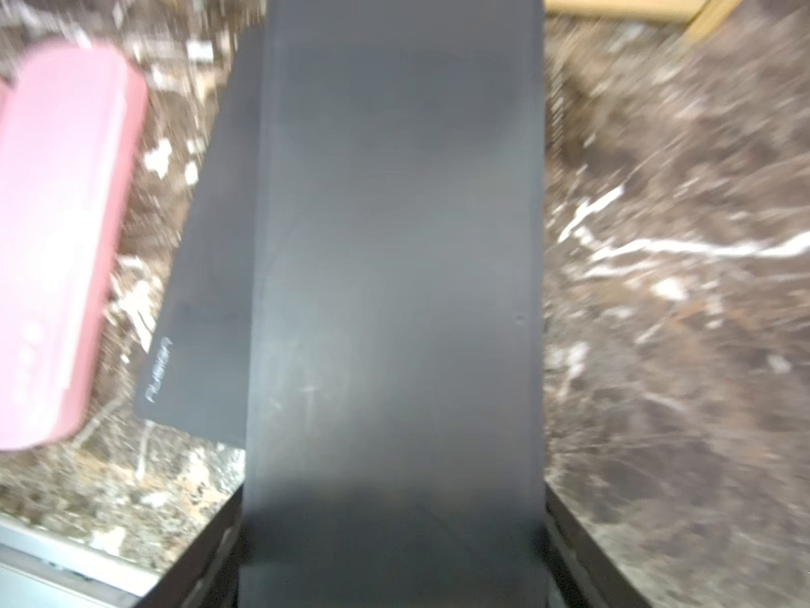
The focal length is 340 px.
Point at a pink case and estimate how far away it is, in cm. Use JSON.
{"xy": [16, 378], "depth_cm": 17.5}
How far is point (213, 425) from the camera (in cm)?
15.4
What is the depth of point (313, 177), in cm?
8.5
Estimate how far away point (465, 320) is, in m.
0.081
